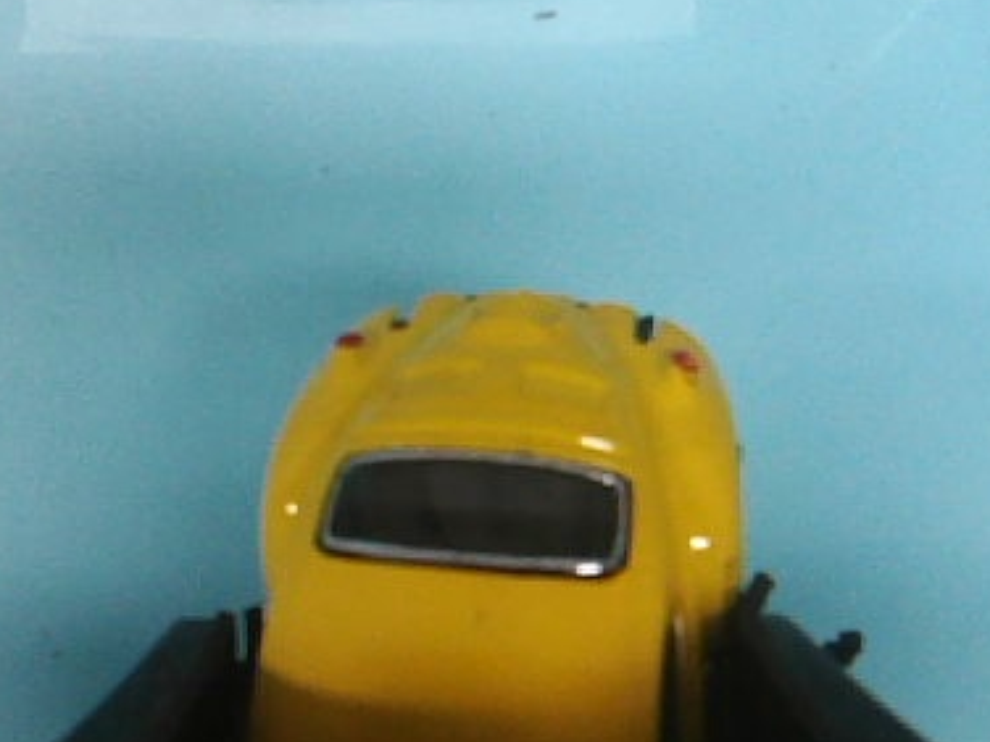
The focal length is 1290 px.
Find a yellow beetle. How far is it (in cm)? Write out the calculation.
Pixel: (504, 488)
Endpoints: (262, 683), (698, 713)
Span in pixels = sqrt((698 - 262)^2 + (713 - 683)^2) = 437 px
Actual span ≈ 3.9 cm
Depth = focal length * actual span / span in pixels = 1290 * 3.9 / 437 = 11.5 cm
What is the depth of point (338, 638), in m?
0.107
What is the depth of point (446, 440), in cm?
11.2
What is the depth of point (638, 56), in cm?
23.0
